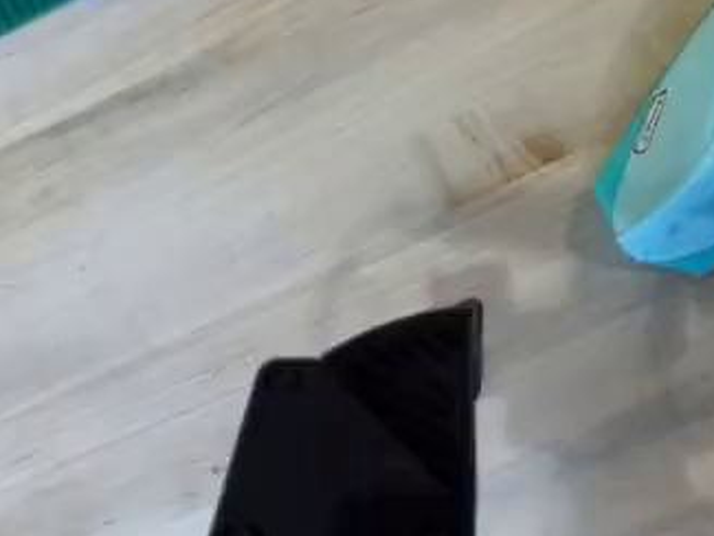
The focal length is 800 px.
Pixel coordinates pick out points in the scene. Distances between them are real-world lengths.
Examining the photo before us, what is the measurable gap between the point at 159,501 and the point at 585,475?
0.235 metres

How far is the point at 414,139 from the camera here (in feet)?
1.433

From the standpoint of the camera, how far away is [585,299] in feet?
1.365

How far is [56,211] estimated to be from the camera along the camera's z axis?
1.567ft

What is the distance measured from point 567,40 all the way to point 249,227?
7.90 inches

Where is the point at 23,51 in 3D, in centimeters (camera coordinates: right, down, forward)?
(-18.3, -12.0, 48.4)

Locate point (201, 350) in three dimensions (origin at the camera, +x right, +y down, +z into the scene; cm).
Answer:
(-8.4, 4.5, 45.9)

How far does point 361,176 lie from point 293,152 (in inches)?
1.57

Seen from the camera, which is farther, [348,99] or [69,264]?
[69,264]

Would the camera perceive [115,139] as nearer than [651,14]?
No

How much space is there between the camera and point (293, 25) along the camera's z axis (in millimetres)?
452

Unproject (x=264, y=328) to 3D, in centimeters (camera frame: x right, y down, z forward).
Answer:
(-4.9, 3.3, 45.2)

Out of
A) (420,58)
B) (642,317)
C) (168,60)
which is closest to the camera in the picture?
(642,317)

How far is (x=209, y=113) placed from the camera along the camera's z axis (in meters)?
0.461

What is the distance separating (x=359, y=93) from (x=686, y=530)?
0.965 feet

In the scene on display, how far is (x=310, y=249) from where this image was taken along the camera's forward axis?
44.7 cm

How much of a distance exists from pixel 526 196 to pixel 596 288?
62 millimetres

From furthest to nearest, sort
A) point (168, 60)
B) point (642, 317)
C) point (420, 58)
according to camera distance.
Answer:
point (168, 60) > point (420, 58) > point (642, 317)

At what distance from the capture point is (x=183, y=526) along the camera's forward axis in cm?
46.0

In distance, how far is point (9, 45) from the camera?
485 mm

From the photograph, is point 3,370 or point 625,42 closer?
point 625,42

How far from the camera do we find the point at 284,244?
0.450 m

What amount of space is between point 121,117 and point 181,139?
1.41 inches
